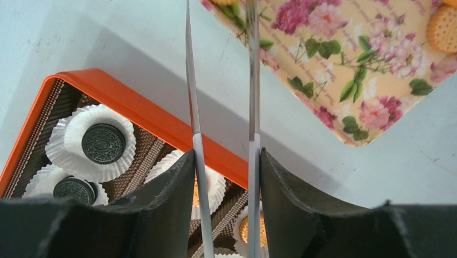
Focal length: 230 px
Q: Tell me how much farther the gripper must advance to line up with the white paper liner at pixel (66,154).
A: Approx. 6.2 cm.
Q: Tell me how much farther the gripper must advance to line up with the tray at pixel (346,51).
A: Approx. 13.3 cm.
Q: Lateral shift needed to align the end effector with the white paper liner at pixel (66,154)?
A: 18.5 cm left, roughly.
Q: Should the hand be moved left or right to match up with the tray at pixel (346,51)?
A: Right, I think.
